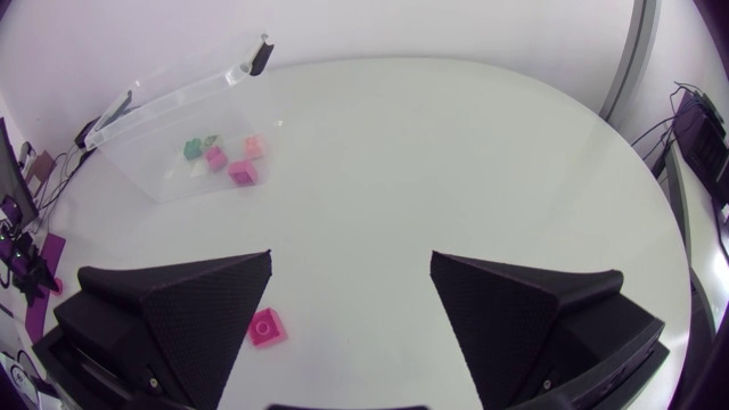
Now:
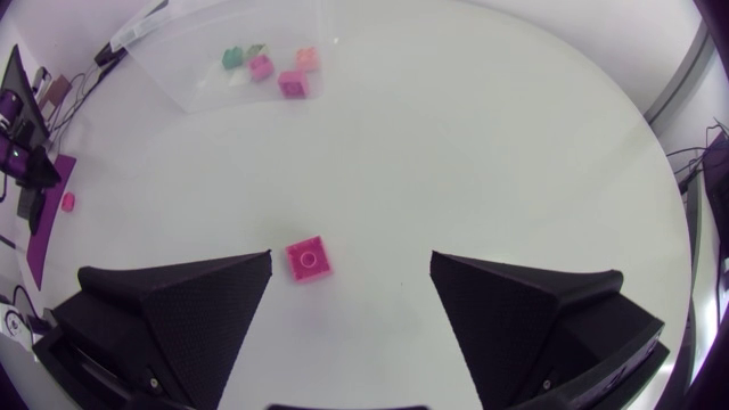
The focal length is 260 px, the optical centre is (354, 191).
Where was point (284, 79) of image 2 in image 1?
[233, 170]
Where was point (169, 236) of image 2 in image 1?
hidden
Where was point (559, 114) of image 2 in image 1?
[503, 148]
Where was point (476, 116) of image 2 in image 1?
[413, 174]
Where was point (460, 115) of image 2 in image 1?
[397, 177]
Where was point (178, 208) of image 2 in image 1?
hidden
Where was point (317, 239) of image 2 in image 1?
[268, 311]
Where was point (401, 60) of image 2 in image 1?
[341, 133]
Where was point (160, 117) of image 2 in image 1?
[138, 204]
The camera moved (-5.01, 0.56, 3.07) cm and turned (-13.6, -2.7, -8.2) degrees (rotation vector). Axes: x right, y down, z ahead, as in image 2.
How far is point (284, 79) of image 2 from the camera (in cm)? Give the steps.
Match in image 1: (233, 170)
Lens distortion: too large to triangulate
Depth by eye ~ 28.4 cm
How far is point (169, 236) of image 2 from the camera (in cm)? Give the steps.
Match in image 1: hidden, so can't triangulate
Depth by eye ~ 24.3 cm
